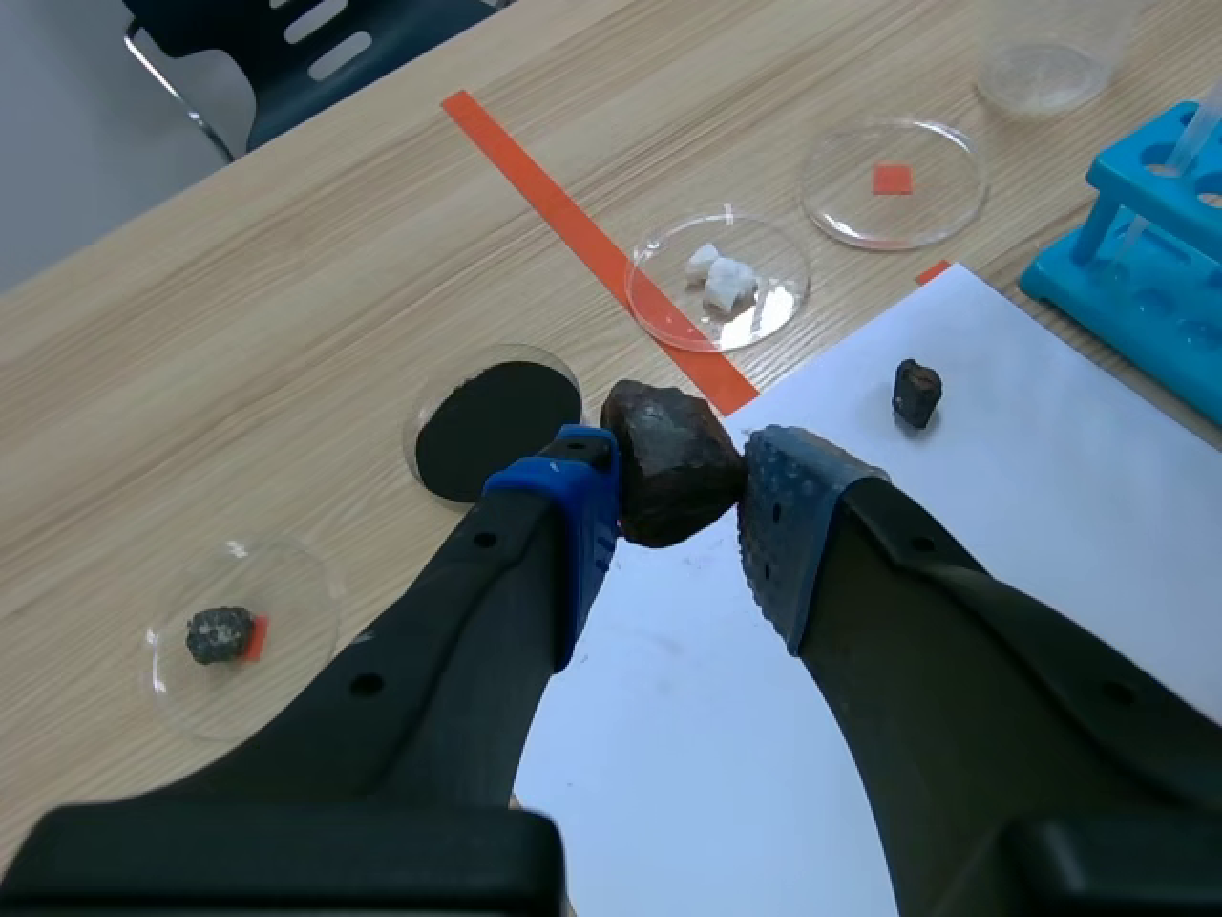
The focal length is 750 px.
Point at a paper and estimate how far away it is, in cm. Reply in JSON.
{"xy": [690, 765], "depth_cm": 27.3}
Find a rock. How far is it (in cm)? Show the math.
Pixel: (919, 386)
Endpoints: (901, 416), (926, 367)
Size in pixels = sqrt((926 - 901)^2 + (416 - 367)^2) = 55 px
Actual size: about 2.3 cm
Distance from the camera = focal length * actual size / size in pixels = 750 * 2.3 / 55 = 31.4 cm
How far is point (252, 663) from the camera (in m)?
0.33
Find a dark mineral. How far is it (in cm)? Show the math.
Pixel: (218, 631)
Endpoints: (217, 607), (224, 662)
Size in pixels = sqrt((224 - 217)^2 + (662 - 607)^2) = 55 px
Actual size: about 2.4 cm
Distance from the camera = focal length * actual size / size in pixels = 750 * 2.4 / 55 = 32.7 cm
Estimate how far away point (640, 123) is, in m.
0.45
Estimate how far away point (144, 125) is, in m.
0.94
